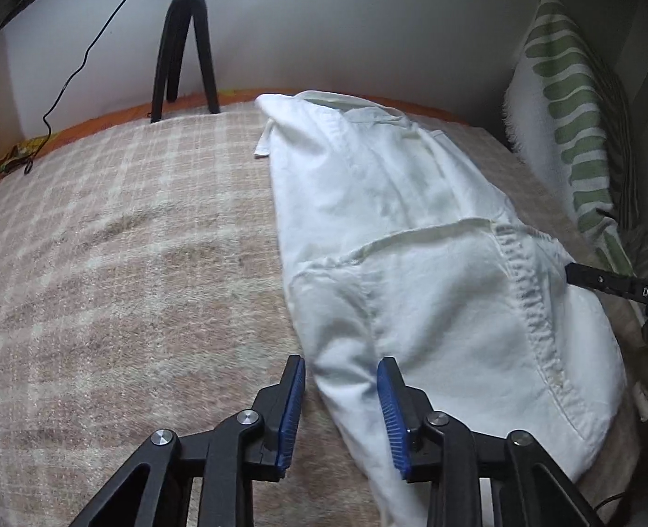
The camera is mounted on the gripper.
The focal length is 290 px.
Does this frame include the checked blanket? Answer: Yes
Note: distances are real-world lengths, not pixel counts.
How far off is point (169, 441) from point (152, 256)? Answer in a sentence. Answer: Point (169, 441) lies at a distance from point (152, 256) of about 12.5 cm.
